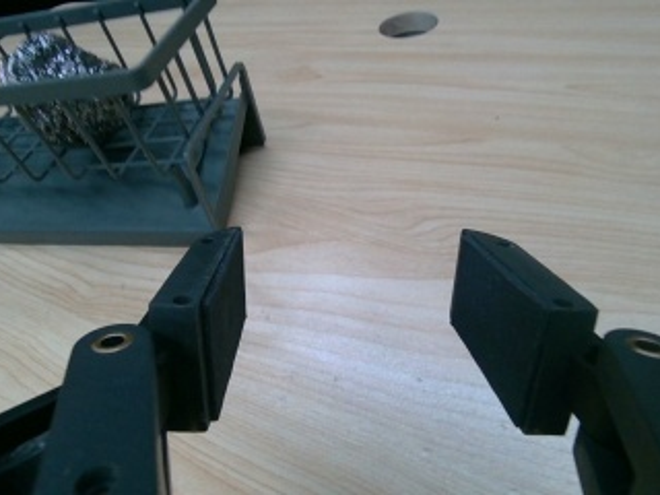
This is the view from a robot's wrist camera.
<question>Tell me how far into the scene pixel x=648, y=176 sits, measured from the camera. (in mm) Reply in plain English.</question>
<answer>Pixel x=648, y=176 sits 230 millimetres from the camera.</answer>
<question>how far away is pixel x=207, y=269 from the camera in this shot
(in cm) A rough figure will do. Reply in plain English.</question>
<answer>Looking through the camera, pixel x=207, y=269 is about 8 centimetres away.</answer>
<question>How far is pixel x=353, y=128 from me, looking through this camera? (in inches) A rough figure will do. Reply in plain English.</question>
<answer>Seen from the camera, pixel x=353, y=128 lies at a depth of 12 inches.</answer>
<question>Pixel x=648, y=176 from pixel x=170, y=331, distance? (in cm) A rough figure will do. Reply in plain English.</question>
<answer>As the crow flies, pixel x=648, y=176 to pixel x=170, y=331 is 25 centimetres.</answer>
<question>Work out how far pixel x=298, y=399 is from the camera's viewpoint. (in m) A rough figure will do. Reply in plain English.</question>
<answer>Pixel x=298, y=399 sits 0.18 metres from the camera.</answer>
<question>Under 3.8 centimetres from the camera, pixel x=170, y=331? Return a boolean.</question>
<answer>False</answer>
